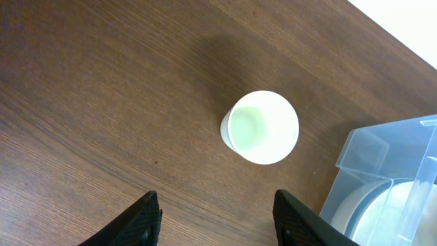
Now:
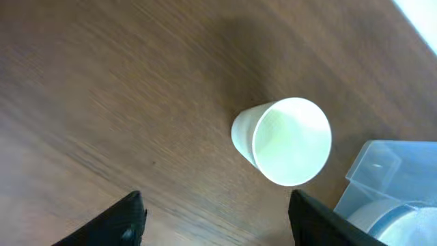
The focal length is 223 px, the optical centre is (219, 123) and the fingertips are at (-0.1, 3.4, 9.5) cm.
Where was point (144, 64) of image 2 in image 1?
[142, 82]
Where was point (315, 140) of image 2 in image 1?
[286, 126]
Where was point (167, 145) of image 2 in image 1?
[166, 146]
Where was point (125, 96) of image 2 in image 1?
[130, 109]
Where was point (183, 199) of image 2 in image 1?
[184, 192]
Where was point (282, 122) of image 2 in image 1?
[261, 116]
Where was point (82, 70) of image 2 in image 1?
[95, 91]
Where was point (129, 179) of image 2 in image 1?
[137, 177]
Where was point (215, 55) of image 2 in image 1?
[200, 68]
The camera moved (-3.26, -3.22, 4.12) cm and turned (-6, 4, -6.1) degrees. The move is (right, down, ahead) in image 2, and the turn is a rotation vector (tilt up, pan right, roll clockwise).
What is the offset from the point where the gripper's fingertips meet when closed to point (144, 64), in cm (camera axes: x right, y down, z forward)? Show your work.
Match in image 1: (142, 82)
Lens distortion: small
Without the rotation = (142, 82) rotated by (6, -4, 6.1) degrees = (128, 47)
Shift in y = 47 − 64 = -17 px
Pixels from centre = 47 − 123 = -76 px
Depth = (focal length × move down − pixels from centre × move ahead) ÷ shift = (223 × (-3.22) − (-76) × 4.12) ÷ (-17) = (-718.06 − (-313.12)) ÷ (-17) = -404.94 ÷ (-17) = 23.8 cm
Right of the camera = (x − centre x) × depth ÷ focal length = (144 − 219) × 23.8 ÷ 223 = -8.0 cm
Down from the camera = (y − centre y) × depth ÷ focal length = (64 − 123) × 23.8 ÷ 223 = -6.3 cm
Offset = (right, down, depth) − fingertips = (-8.0, -6.3, 23.8) − (-0.1, 3.4, 9.5) = (-7.9, -9.7, 14.3) cm
If I closed now, would that point be between the fingertips? no
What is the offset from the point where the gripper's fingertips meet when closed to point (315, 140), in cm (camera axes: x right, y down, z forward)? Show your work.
Match in image 1: (286, 126)
Lens distortion: small
Without the rotation = (286, 126) rotated by (6, -4, 6.1) degrees = (270, 109)
Shift in x = 270 − 315 = -45 px
Pixels from centre = 270 − 219 = 51 px
Depth = (focal length × move right − pixels from centre × move ahead) ÷ shift = (223 × (-3.26) − 51 × 4.12) ÷ (-45) = (-726.98 − 210.12) ÷ (-45) = -937.1 ÷ (-45) = 20.8 cm
Right of the camera = (x − centre x) × depth ÷ focal length = (315 − 219) × 20.8 ÷ 223 = 9.0 cm
Down from the camera = (y − centre y) × depth ÷ focal length = (140 − 123) × 20.8 ÷ 223 = 1.6 cm
Offset = (right, down, depth) − fingertips = (9.0, 1.6, 20.8) − (-0.1, 3.4, 9.5) = (9.1, -1.8, 11.3) cm
If I closed now, would that point be between the fingertips? no
